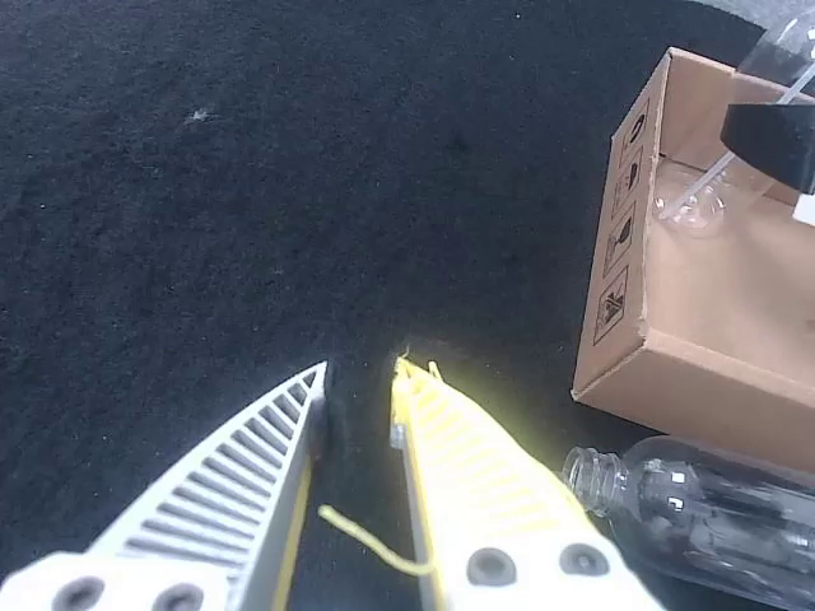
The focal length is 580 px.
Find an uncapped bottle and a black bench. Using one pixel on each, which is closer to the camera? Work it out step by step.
Uncapped bottle: at (694, 511), depth ≈ 17.1 cm
Black bench: at (192, 191), depth ≈ 24.3 cm
Depths: 17.1 < 24.3
Closer: uncapped bottle
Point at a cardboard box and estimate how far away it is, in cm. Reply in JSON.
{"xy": [637, 281], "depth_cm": 19.6}
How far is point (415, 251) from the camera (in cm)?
24.2
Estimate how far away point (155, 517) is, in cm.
8.9
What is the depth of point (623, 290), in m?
0.206
